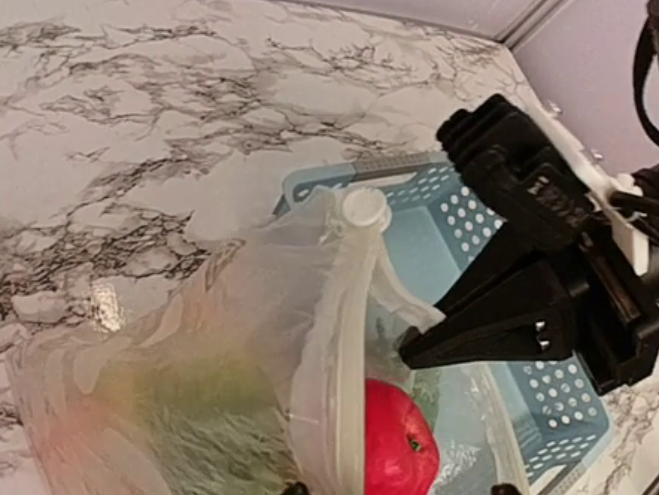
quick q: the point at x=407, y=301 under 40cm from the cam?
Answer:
Yes
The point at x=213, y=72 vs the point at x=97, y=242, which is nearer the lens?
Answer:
point at x=97, y=242
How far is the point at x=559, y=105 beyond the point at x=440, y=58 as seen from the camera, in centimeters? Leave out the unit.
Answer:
10.3
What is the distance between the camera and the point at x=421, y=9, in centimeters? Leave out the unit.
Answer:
68.5
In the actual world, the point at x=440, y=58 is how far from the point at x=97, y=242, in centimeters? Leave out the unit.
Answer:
52.1
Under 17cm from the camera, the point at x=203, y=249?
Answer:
No
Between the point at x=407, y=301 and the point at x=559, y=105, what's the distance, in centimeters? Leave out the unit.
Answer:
70.4
